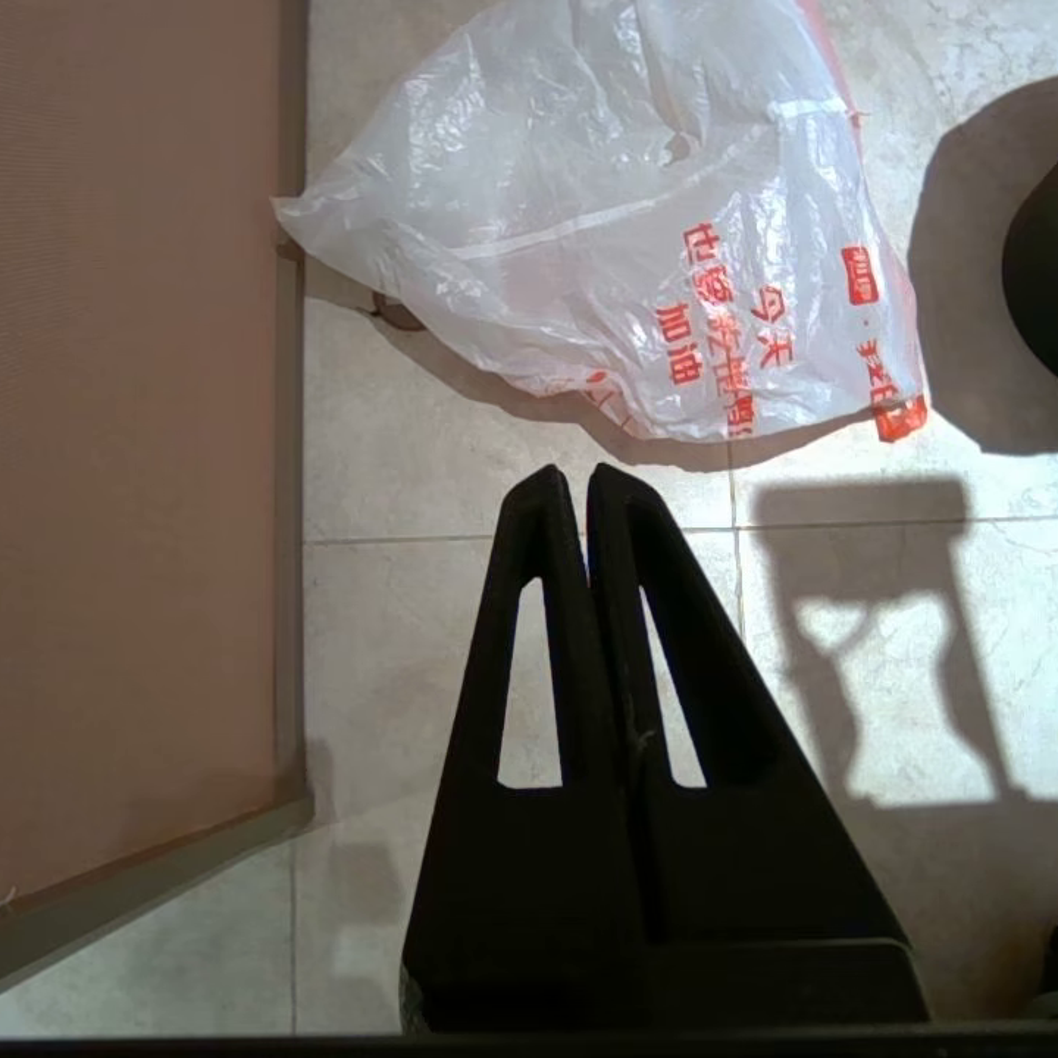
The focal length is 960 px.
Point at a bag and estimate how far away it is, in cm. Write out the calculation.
Location: (592, 188)
Opposite edges: (281, 220), (876, 220)
Apparent size = 876 - 281 = 595 px
Physical size ≈ 37.7 cm
Depth = focal length · physical size / apparent size = 960 · 37.7 / 595 = 60.8 cm
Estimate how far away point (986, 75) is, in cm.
72.9
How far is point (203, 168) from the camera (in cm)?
53.3
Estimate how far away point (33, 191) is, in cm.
36.7
